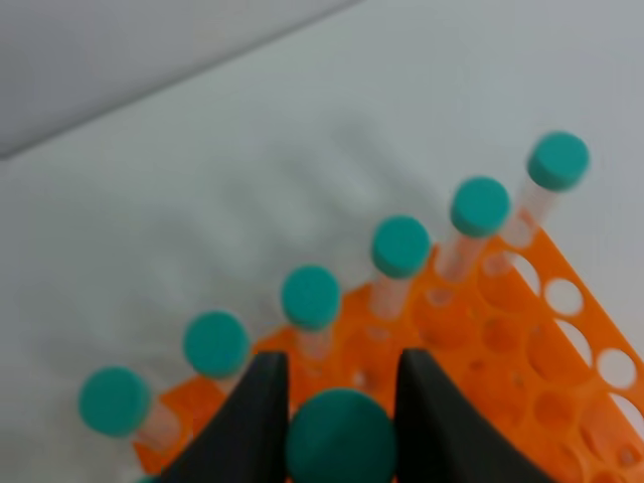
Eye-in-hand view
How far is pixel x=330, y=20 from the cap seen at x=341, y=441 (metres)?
0.393 metres
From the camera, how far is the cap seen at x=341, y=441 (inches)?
4.0 inches
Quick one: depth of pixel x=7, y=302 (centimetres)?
34.5 centimetres
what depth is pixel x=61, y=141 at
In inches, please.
15.3 inches
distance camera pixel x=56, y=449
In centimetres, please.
31.3 centimetres
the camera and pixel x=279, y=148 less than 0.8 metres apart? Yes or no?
Yes
